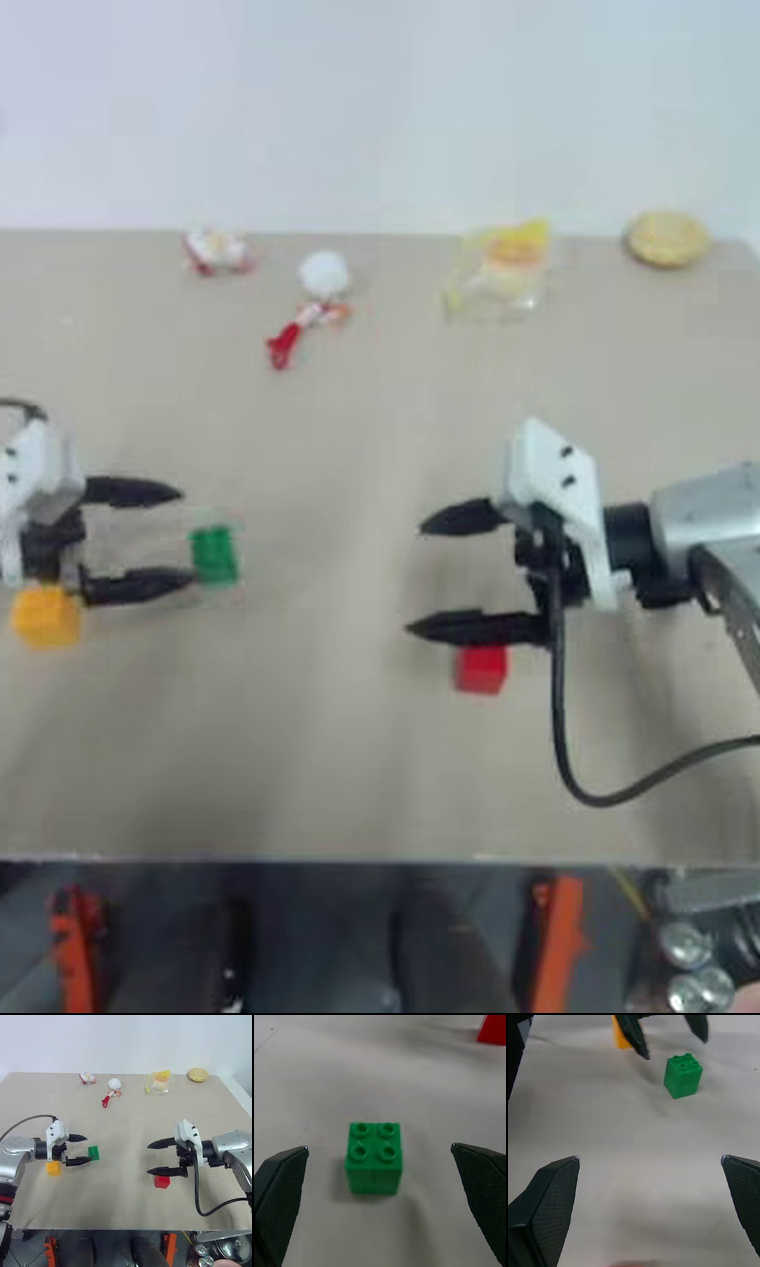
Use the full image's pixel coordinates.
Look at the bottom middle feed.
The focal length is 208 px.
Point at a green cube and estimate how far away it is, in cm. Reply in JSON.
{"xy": [373, 1157], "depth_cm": 11.8}
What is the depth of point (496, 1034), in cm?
22.3
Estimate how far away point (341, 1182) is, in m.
0.143
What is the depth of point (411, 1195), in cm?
13.7
